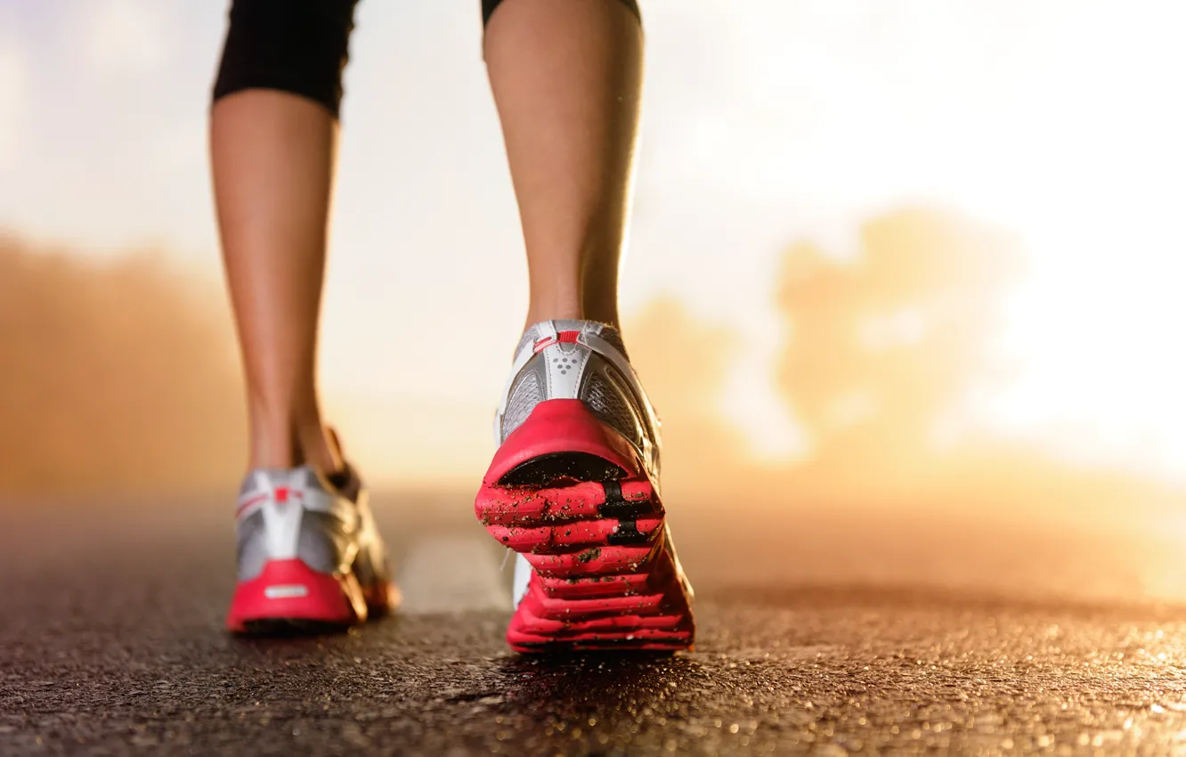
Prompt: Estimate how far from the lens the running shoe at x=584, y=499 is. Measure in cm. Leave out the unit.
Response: 63.7

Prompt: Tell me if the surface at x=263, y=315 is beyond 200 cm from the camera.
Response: no

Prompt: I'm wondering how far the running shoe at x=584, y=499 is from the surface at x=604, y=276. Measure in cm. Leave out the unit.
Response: 16.4

